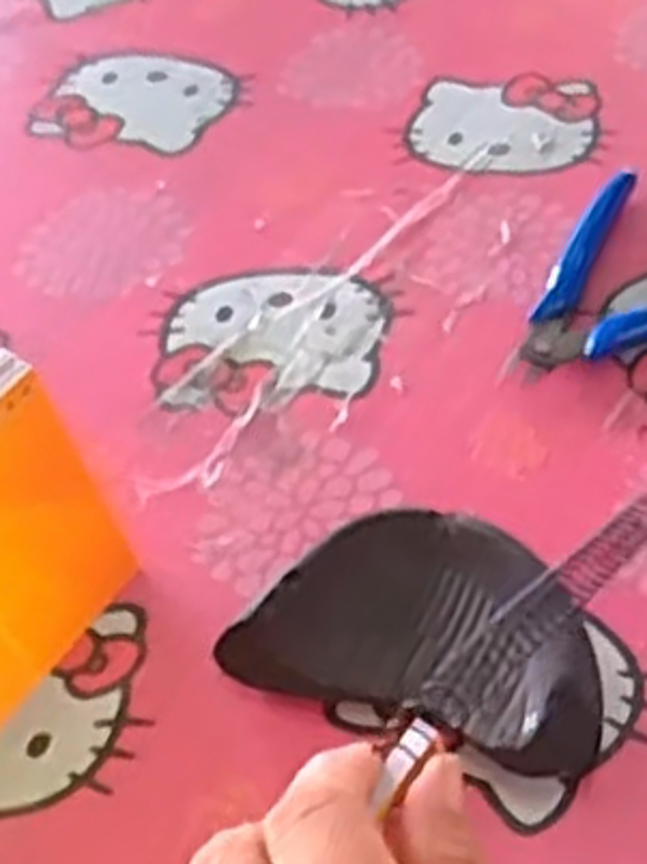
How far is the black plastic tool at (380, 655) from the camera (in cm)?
39.3
